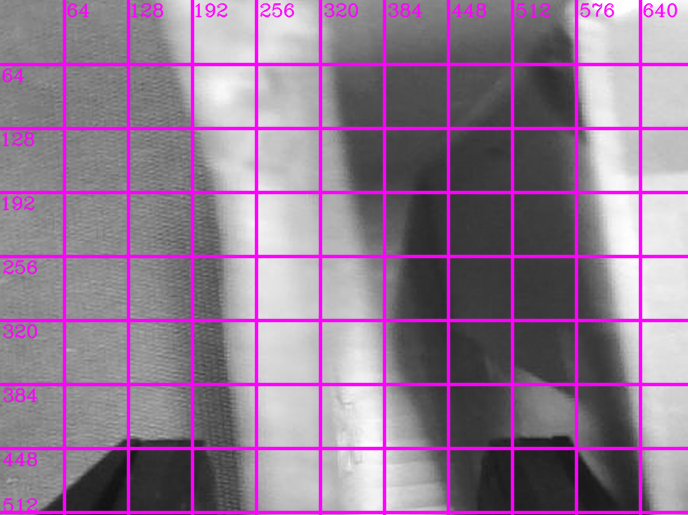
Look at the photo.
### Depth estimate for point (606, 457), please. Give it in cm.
I'd say 11.8 cm.

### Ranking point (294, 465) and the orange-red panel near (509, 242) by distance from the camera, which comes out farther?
Farther: the orange-red panel near (509, 242)

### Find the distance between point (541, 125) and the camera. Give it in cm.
Around 12.2 cm.

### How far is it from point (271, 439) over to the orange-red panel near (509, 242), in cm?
It comes to 6.6 cm.

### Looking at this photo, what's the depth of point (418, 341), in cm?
Estimated at 26.5 cm.

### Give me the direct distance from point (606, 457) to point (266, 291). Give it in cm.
Approximately 5.8 cm.

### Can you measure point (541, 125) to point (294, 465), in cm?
6.7 cm or so.

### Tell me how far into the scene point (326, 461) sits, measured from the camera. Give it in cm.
That's 12.6 cm.

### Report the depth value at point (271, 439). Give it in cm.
12.3 cm.

